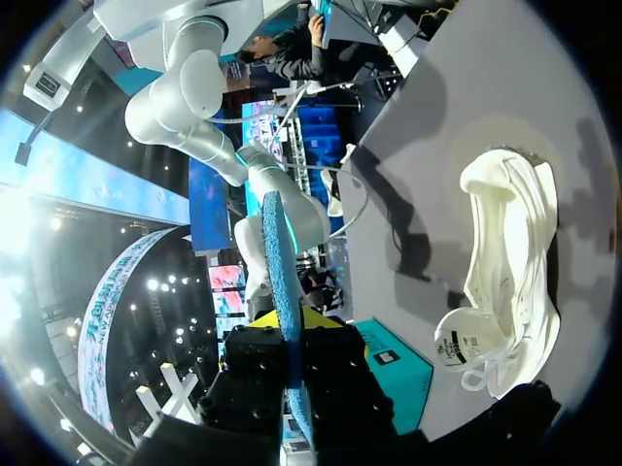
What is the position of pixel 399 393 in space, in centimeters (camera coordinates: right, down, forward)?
(20.1, 33.8, 29.6)

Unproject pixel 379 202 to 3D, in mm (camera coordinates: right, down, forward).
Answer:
(214, -86, 554)

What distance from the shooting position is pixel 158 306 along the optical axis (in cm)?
401.6

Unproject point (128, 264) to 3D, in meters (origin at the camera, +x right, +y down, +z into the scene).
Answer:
(-3.370, 0.617, 2.855)

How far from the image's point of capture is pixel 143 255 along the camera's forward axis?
10.840 ft

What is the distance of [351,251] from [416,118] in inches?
25.67

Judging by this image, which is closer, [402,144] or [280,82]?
[402,144]

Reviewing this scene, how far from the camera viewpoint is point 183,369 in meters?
4.13

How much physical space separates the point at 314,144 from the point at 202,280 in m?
5.34

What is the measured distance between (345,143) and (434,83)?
91.52 inches

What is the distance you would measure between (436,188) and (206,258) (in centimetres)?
644.7

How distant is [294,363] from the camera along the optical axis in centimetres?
7.5

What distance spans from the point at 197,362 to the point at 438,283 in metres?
6.98

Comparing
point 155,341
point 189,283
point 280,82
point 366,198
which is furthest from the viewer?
point 189,283

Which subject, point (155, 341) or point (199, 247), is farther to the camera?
point (155, 341)

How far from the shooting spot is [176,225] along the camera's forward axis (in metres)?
4.82

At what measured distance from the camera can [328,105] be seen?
2215mm

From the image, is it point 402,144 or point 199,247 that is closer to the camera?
point 402,144

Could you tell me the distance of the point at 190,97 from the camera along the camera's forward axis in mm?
227

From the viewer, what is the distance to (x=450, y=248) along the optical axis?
0.944ft

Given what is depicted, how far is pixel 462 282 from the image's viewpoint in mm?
258

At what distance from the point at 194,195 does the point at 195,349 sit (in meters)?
5.31

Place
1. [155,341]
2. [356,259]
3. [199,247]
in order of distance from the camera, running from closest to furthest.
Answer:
[356,259] → [199,247] → [155,341]
